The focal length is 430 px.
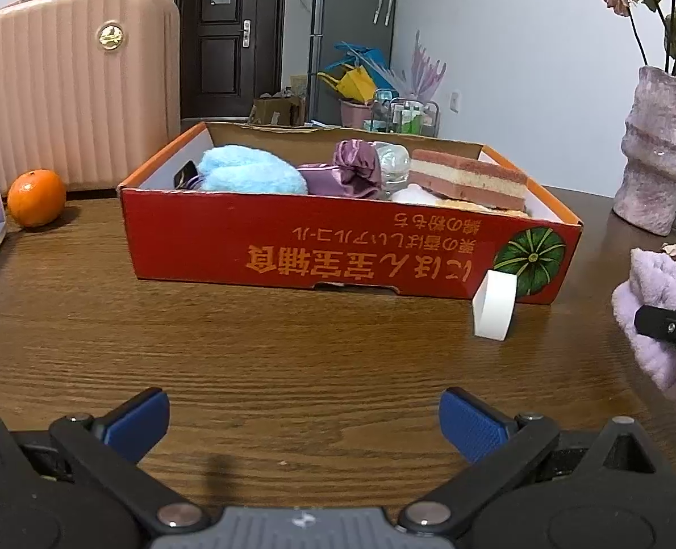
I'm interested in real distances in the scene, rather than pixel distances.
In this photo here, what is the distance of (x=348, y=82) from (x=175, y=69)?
225.1 centimetres

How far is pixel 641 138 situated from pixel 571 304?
0.369m

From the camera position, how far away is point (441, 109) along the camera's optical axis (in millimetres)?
1877

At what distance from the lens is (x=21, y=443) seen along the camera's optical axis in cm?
7.2

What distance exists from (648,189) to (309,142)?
1.611 ft

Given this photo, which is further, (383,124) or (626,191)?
(383,124)

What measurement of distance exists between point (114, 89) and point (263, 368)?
1.059 feet

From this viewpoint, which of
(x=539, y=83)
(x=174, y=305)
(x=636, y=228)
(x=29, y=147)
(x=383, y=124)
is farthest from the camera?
(x=383, y=124)

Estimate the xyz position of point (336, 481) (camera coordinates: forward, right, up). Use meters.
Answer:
(0.168, 0.001, -0.089)

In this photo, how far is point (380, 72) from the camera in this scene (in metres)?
2.094

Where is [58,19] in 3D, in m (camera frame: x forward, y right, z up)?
(0.296, -0.270, 0.259)

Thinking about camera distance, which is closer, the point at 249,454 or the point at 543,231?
the point at 249,454

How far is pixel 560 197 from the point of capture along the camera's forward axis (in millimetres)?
572

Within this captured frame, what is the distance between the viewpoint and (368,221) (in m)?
0.264

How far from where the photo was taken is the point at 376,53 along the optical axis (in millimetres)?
2288

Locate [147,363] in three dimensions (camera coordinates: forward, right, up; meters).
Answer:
(0.215, -0.105, -0.049)

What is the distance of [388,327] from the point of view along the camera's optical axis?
0.875 ft

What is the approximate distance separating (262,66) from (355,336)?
460.3 cm

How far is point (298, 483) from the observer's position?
0.166 m

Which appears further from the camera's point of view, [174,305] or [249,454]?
[174,305]

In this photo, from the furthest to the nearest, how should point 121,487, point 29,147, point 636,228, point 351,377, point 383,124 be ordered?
point 383,124, point 636,228, point 29,147, point 351,377, point 121,487

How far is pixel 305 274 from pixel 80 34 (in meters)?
0.331

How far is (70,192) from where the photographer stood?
421mm
